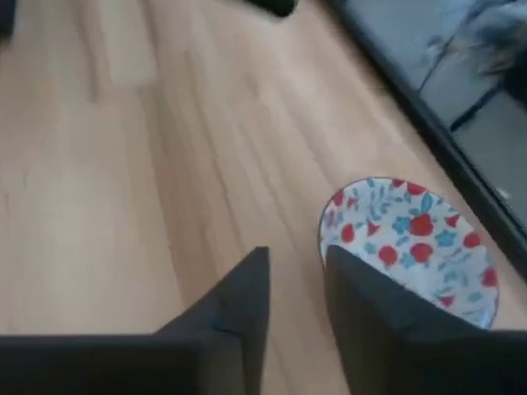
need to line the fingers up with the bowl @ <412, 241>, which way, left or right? Right
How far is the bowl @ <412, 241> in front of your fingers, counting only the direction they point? Approx. 5.9in
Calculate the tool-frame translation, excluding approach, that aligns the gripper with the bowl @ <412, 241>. 4.0in to the right, 2.8in down
